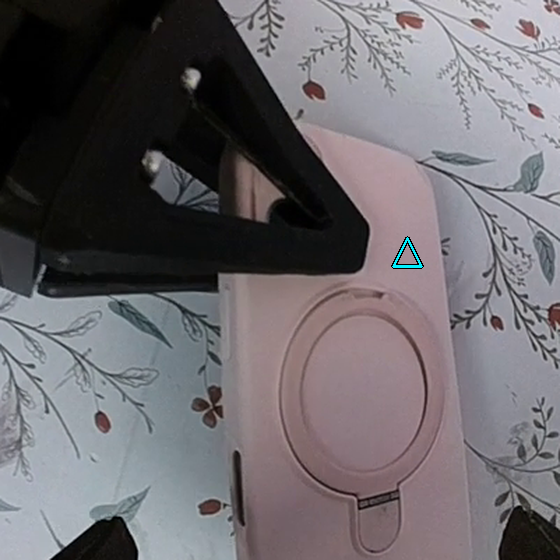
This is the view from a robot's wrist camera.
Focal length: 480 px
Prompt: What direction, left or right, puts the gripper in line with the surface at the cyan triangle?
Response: Right

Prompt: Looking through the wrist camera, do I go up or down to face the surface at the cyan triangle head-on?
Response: Up

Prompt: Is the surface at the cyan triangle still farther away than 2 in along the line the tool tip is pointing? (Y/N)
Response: Y

